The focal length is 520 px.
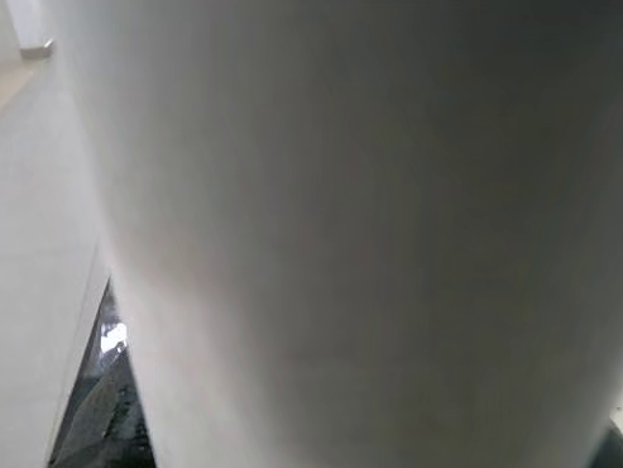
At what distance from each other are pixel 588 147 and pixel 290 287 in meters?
0.029

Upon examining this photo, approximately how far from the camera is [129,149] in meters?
0.053

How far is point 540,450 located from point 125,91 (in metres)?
0.061

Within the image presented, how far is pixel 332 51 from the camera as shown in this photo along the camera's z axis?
0.041 meters

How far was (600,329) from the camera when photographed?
5.7 cm

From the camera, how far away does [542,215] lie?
1.84 inches

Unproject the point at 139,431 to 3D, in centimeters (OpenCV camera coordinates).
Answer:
(-2.3, 2.6, 6.7)

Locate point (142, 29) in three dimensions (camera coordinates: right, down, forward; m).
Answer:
(-0.016, -0.019, 0.047)

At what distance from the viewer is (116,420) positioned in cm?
6.8

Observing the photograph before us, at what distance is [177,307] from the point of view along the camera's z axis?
0.057m

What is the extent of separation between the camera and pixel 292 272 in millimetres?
49

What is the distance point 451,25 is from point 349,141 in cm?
1.1

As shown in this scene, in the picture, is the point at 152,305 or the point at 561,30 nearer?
the point at 561,30

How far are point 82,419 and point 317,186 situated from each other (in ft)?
0.165

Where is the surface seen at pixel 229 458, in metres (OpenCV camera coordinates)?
(-0.010, 0.027, 0.061)

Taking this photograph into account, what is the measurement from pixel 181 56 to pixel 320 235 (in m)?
0.021

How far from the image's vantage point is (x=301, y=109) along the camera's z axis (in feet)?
0.142

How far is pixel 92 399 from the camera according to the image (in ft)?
0.236

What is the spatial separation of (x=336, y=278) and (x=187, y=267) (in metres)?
0.016
